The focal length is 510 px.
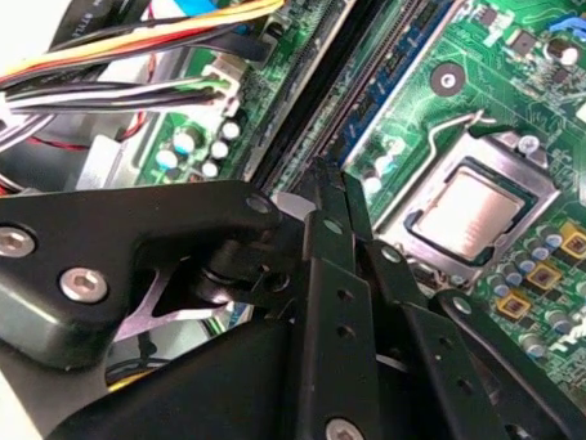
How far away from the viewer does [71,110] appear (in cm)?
13.7

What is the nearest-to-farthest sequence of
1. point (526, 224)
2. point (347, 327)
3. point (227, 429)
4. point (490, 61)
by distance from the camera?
1. point (227, 429)
2. point (347, 327)
3. point (490, 61)
4. point (526, 224)

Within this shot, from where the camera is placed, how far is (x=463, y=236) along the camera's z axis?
0.202 m

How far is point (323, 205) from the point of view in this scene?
0.138 metres

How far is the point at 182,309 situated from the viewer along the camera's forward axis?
0.112 m

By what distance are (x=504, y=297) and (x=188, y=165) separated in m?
0.141

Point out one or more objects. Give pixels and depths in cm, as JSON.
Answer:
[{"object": "green board", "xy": [500, 100], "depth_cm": 17.9}, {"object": "square silver chip", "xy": [468, 210], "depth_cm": 19.5}]

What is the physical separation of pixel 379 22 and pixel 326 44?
2.3 centimetres

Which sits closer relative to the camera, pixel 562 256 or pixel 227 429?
pixel 227 429

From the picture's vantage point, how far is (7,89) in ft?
0.436

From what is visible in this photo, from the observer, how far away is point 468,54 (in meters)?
0.172

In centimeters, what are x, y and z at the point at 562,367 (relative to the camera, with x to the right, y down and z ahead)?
(12.9, 7.1, 24.2)

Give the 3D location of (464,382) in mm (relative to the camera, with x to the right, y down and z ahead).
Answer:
(30, 29, 89)

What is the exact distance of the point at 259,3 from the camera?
13.5cm

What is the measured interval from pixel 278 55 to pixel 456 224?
9.3 cm

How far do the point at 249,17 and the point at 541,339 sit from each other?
0.632ft

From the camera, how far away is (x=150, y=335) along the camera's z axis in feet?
0.856
